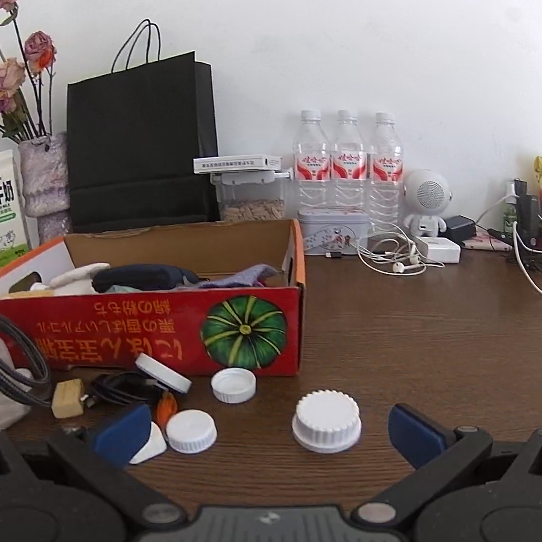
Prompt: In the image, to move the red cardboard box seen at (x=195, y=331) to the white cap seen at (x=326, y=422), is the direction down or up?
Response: Down.

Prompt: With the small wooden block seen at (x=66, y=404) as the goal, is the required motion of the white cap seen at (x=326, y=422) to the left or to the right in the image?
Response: Left.

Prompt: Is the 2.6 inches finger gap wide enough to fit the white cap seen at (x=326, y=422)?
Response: Yes.

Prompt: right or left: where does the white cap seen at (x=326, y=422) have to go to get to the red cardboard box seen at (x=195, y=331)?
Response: Left.

